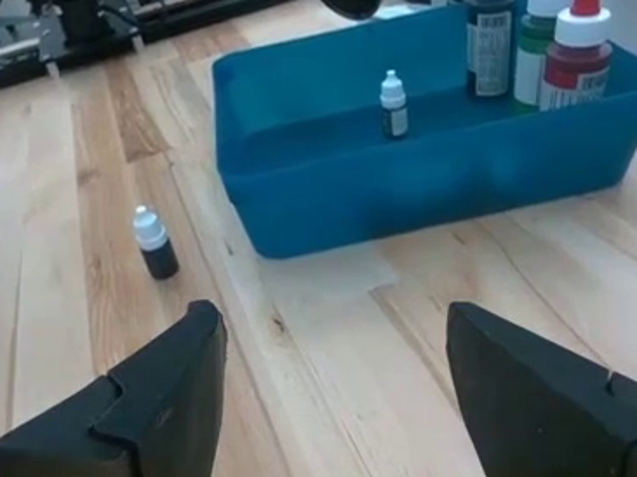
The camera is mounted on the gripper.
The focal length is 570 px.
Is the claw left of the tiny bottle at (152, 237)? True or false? False
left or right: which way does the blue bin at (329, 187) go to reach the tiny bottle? left
